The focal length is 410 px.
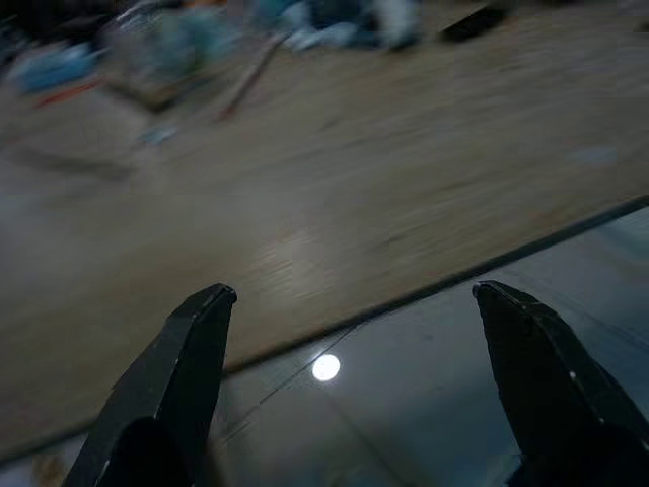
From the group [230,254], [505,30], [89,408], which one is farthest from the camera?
[505,30]

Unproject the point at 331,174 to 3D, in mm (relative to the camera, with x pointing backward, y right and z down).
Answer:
(-268, 2, -44)

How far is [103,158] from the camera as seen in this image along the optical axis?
356 millimetres

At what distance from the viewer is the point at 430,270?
192 mm

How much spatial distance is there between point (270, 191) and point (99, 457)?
0.215 m

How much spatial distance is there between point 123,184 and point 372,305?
0.231 metres

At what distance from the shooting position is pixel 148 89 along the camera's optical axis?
1.396 feet

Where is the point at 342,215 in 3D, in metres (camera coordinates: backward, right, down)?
(-0.234, 0.008, -0.015)

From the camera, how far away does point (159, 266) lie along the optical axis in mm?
230

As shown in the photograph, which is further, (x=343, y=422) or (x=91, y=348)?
(x=343, y=422)

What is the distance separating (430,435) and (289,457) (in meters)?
0.305

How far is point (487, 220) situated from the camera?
208 millimetres

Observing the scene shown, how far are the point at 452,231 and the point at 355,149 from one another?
0.106 meters

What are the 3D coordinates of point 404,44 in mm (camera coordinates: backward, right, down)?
(-421, 77, -201)

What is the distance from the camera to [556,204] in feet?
0.680

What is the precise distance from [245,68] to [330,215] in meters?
0.299

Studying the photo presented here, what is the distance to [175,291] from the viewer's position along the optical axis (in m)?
0.213

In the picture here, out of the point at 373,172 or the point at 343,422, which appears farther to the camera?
the point at 343,422

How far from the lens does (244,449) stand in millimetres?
922

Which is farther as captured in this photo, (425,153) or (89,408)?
(425,153)

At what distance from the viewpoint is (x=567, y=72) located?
0.309 metres

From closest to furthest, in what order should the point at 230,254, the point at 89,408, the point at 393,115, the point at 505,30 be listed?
the point at 89,408, the point at 230,254, the point at 393,115, the point at 505,30
